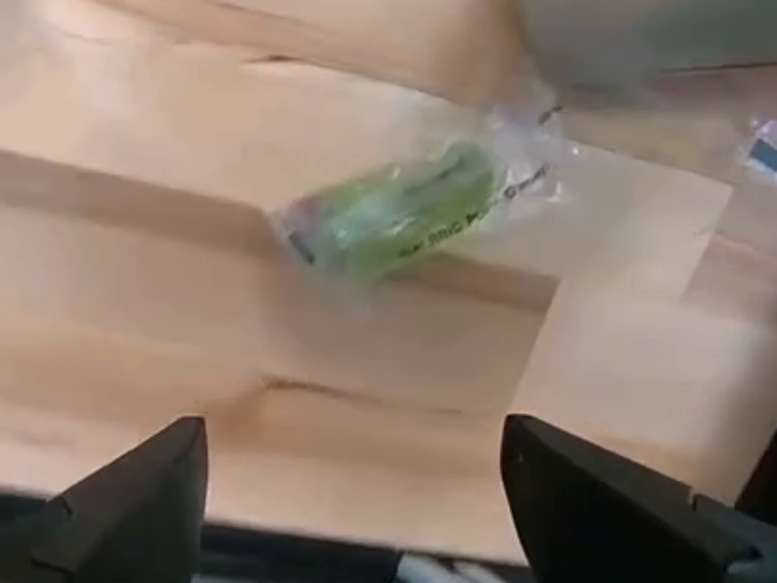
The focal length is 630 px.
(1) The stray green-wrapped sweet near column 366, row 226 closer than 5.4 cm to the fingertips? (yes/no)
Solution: No
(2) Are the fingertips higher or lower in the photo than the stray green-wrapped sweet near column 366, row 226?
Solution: Lower
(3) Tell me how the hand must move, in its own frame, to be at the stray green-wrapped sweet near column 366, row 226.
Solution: 0.5 cm to the right, 2.5 cm up, 6.6 cm forward
